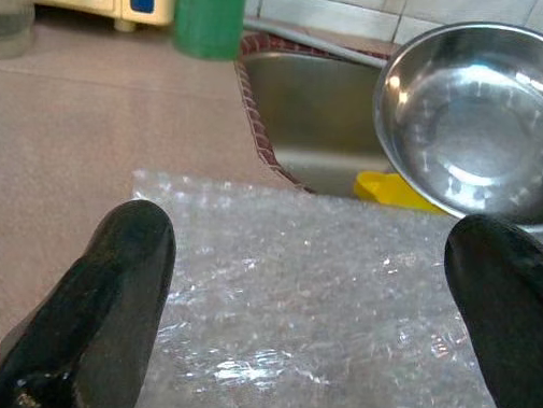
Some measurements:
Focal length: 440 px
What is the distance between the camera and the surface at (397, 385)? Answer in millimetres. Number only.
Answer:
141
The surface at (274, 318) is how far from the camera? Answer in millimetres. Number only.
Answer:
154
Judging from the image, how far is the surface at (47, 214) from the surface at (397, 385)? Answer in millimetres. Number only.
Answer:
158
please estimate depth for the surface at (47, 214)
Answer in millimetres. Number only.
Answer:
189
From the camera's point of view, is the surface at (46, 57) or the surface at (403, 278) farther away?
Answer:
surface at (46, 57)
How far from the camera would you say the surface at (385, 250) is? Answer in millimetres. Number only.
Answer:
196
